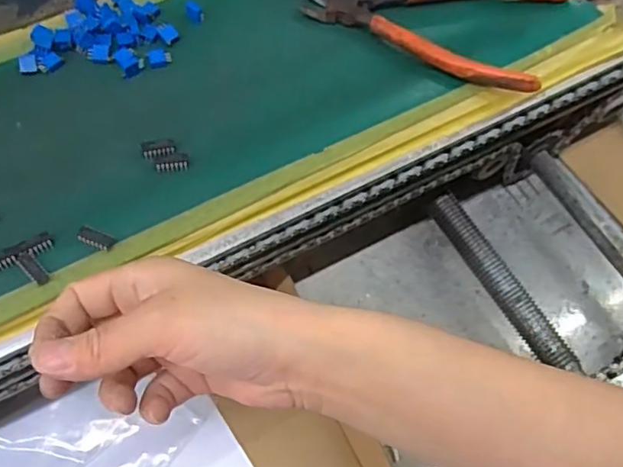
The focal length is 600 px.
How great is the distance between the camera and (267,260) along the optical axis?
0.356 meters

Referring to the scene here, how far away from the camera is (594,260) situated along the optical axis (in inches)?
18.41

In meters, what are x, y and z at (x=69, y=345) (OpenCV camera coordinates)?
(-0.100, 0.046, 0.233)

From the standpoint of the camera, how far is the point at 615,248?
435 mm

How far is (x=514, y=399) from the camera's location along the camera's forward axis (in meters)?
0.232

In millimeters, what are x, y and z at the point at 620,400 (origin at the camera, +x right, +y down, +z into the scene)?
(116, 65, 238)

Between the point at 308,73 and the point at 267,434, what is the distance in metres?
0.225

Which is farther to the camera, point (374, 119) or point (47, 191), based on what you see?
point (374, 119)

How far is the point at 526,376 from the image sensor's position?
23.6 centimetres

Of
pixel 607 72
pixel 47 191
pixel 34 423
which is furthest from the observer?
pixel 607 72

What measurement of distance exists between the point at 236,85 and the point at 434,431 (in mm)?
228

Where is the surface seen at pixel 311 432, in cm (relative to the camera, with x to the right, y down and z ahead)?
(-0.2, 12.9, 37.7)

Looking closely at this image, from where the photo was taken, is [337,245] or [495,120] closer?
[495,120]

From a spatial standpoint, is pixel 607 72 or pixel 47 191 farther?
pixel 607 72

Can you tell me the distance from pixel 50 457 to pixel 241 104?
24.8 centimetres

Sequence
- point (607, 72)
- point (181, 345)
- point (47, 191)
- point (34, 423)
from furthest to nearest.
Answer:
point (607, 72) > point (34, 423) > point (47, 191) > point (181, 345)

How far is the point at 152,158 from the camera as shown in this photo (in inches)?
13.01

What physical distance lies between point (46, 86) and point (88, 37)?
0.135 ft

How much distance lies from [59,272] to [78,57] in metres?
0.149

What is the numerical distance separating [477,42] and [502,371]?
25.7 centimetres

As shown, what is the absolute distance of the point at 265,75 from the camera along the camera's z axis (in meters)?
0.368

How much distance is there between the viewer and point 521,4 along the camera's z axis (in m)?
0.416

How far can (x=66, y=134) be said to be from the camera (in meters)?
0.338
